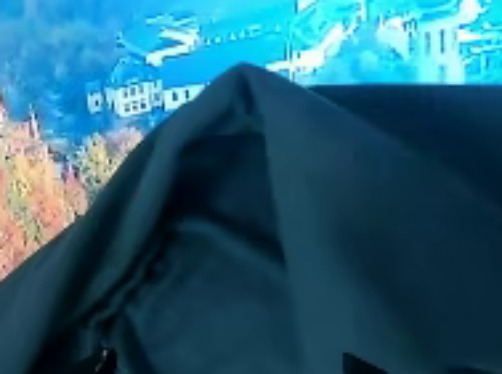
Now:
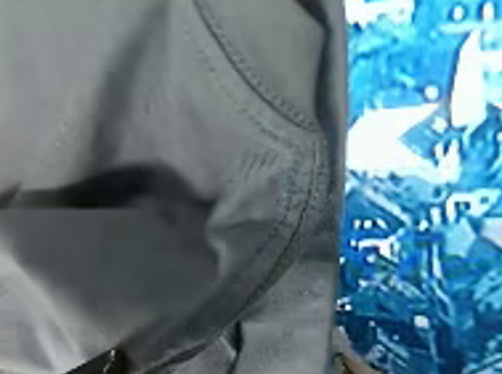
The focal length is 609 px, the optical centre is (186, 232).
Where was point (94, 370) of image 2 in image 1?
on the gripper
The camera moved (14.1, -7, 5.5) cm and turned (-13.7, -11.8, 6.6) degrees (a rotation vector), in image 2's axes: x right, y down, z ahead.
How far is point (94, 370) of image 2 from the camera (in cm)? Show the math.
Match in image 1: it moves with the camera, so can't triangulate
Estimated depth ≈ 17.2 cm
